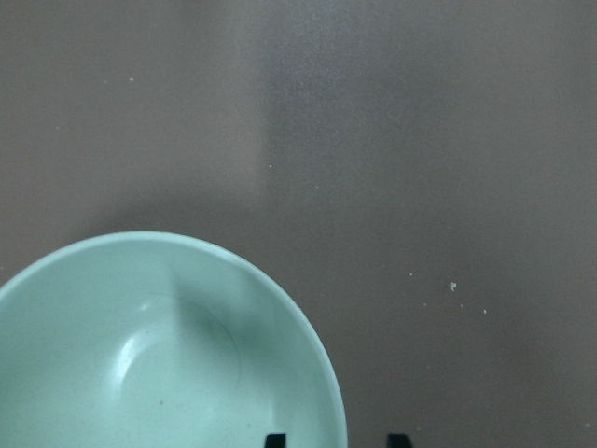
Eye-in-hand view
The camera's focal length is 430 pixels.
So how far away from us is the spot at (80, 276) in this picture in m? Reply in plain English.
The camera is 0.159 m from the spot at (80, 276).

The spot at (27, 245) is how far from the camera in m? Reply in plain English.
It's 0.203 m away.

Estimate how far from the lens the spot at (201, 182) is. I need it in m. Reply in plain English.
I'd estimate 0.206 m.

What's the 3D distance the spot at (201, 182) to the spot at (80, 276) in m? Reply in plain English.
It comes to 0.070 m.

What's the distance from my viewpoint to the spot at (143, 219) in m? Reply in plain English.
The camera is 0.204 m from the spot at (143, 219).

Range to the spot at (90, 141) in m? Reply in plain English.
It's about 0.210 m away.

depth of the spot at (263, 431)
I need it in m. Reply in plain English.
I'd say 0.186 m.

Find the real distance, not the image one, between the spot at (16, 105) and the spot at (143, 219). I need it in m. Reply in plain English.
I'd say 0.088 m.

